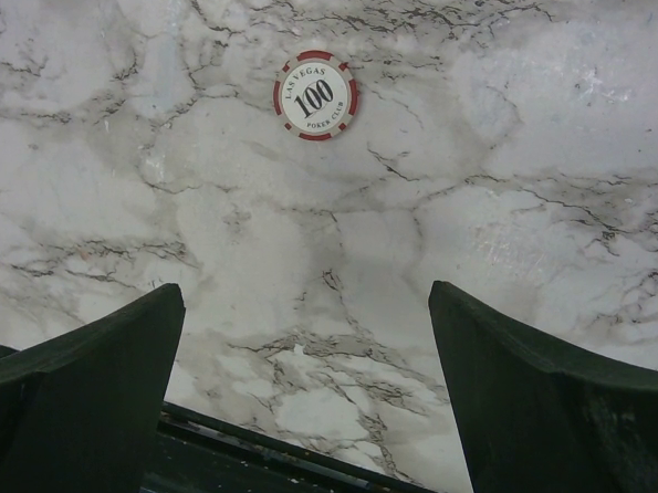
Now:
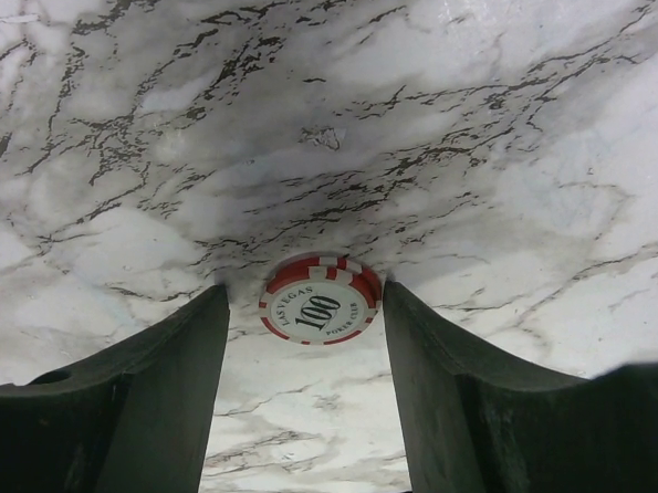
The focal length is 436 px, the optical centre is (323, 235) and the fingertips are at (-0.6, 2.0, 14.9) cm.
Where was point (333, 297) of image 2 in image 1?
[332, 88]
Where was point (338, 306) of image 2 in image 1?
[330, 100]
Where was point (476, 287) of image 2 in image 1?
[404, 148]
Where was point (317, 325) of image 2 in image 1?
[307, 111]
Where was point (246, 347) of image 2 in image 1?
[226, 111]
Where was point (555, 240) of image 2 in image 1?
[468, 133]
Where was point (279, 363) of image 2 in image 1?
[236, 144]
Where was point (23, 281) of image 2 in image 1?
out of view
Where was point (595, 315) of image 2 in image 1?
[464, 233]
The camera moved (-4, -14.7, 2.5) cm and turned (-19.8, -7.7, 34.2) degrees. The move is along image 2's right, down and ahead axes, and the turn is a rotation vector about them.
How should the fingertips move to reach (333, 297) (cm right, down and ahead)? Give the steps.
Match in image 1: (332, 88)
Lens distortion: small
Without the rotation = (332, 88) rotated by (19.8, 7.7, -34.2) degrees = (244, -92)
Parallax in y = -92 − 297 = -389 px
Pixels from centre = -92 − 235 = -327 px
Depth = (focal length × move down − pixels from centre × move ahead) ÷ parallax = (436 × (-14.7) − (-327) × 2.5) ÷ (-389) = (-6409.2 − (-817.5)) ÷ (-389) = -5591.7 ÷ (-389) = 14.4 cm
Right of the camera = (x − centre x) × depth ÷ focal length = (333 − 323) × 14.4 ÷ 436 = 0.3 cm
Down from the camera = (y − centre y) × depth ÷ focal length = (297 − 235) × 14.4 ÷ 436 = 2.0 cm
From the fingertips = (right, down, depth) − fingertips = (0.3, 2.0, 14.4) − (-0.6, 2.0, 14.9) = (0.9, 0.0, -0.5) cm
Between the fingers? yes
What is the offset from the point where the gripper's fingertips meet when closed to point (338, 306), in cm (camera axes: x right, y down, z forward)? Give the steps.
Match in image 1: (330, 100)
Lens distortion: small
Without the rotation = (330, 100) rotated by (19.8, 7.7, -34.2) degrees = (251, -77)
Parallax in y = -77 − 306 = -383 px
Pixels from centre = -77 − 235 = -312 px
Depth = (focal length × move down − pixels from centre × move ahead) ÷ parallax = (436 × (-14.7) − (-312) × 2.5) ÷ (-383) = (-6409.2 − (-780)) ÷ (-383) = -5629.2 ÷ (-383) = 14.7 cm
Right of the camera = (x − centre x) × depth ÷ focal length = (338 − 323) × 14.7 ÷ 436 = 0.5 cm
Down from the camera = (y − centre y) × depth ÷ focal length = (306 − 235) × 14.7 ÷ 436 = 2.4 cm
From the fingertips = (right, down, depth) − fingertips = (0.5, 2.4, 14.7) − (-0.6, 2.0, 14.9) = (1.1, 0.4, -0.2) cm
Between the fingers? yes
